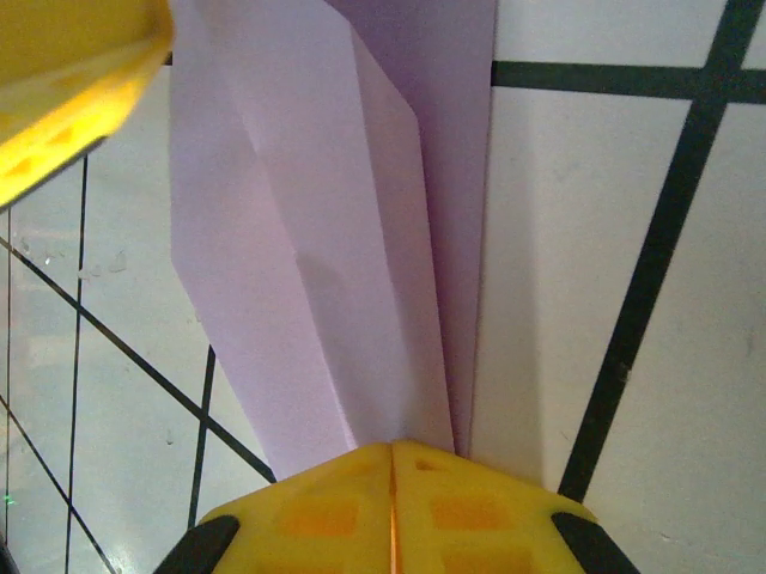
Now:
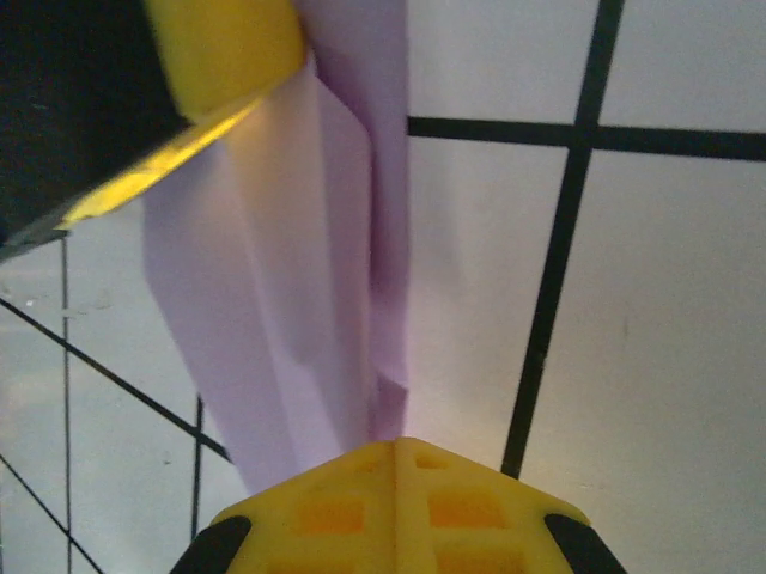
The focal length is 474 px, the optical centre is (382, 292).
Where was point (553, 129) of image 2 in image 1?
[675, 75]
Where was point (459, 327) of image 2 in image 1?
[519, 321]
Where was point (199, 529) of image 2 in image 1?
[196, 516]
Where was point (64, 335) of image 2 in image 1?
[77, 297]
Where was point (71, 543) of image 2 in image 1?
[71, 513]
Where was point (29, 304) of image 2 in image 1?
[47, 262]
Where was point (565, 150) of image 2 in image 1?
[688, 103]
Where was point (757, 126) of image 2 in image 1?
out of view
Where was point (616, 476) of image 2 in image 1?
[717, 530]
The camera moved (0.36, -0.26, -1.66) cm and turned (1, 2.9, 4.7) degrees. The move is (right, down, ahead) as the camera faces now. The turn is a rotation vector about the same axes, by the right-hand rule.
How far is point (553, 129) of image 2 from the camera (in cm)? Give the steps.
Same point in image 1: (675, 75)
Lens distortion: small
Corrected for the turn = (675, 75) rotated by (-1, -2.9, -4.7) degrees = (623, 69)
Parallax in x = 623 - 553 = 70 px
Pixels from centre = 623 - 382 = 241 px
Depth = (focal length · move right - pixels from centre · move ahead) / parallax = (474 · 0.36 - 241 · (-1.66)) / 70 = (170.64 - (-400.06)) / 70 = 570.7 / 70 = 8.2 cm
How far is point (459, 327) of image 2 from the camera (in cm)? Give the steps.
Same point in image 1: (519, 321)
Lens distortion: small
Corrected for the turn = (519, 321) rotated by (-1, -2.9, -4.7) degrees = (496, 319)
Parallax in x = 496 - 459 = 37 px
Pixels from centre = 496 - 382 = 114 px
Depth = (focal length · move right - pixels from centre · move ahead) / parallax = (474 · 0.36 - 114 · (-1.66)) / 37 = (170.64 - (-189.24)) / 37 = 359.88 / 37 = 9.7 cm
